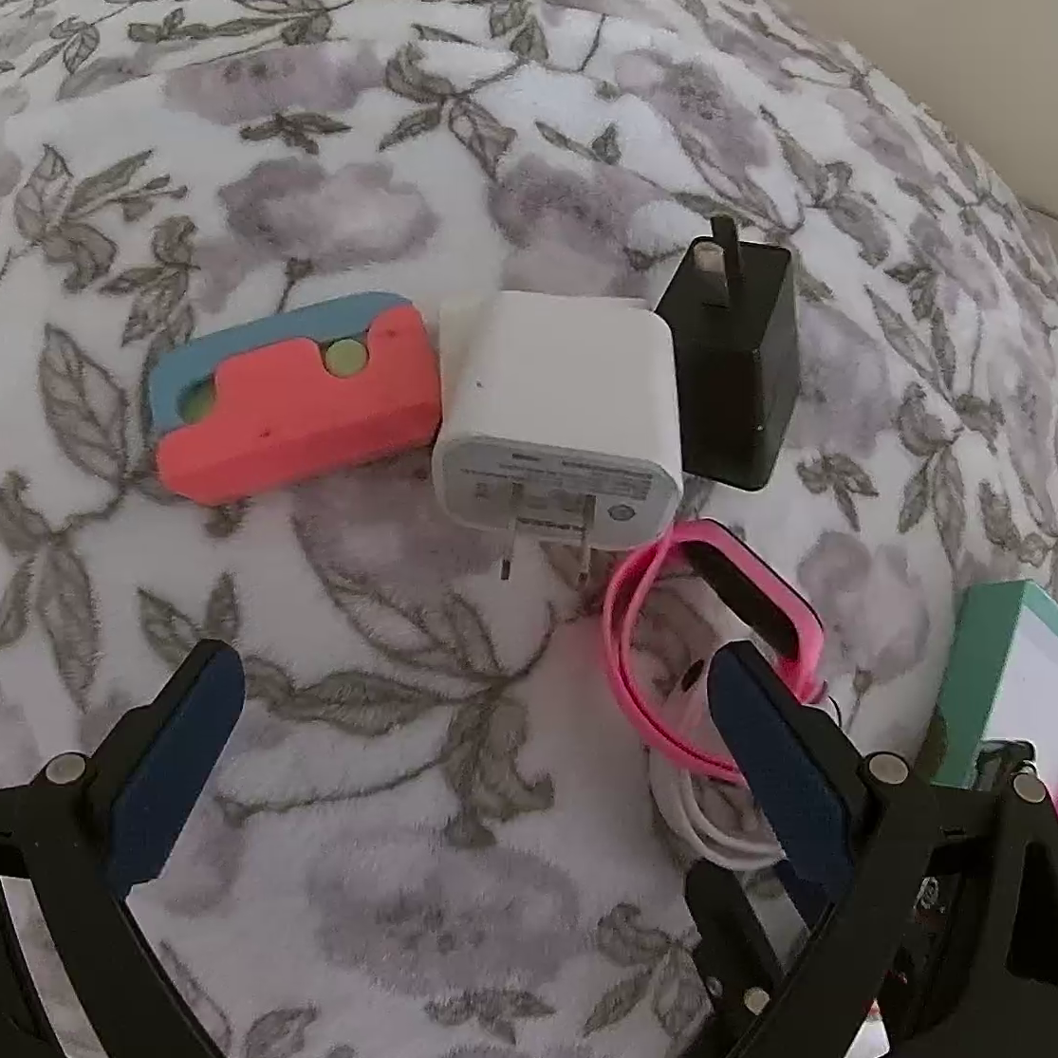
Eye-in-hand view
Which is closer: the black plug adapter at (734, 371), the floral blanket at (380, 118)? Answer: Measured from the camera, the closer of the black plug adapter at (734, 371) and the floral blanket is the black plug adapter.
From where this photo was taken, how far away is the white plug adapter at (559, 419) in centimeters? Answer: The white plug adapter at (559, 419) is at a depth of 9.3 cm.
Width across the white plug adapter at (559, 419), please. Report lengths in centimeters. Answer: The white plug adapter at (559, 419) is approximately 4.0 cm in width.
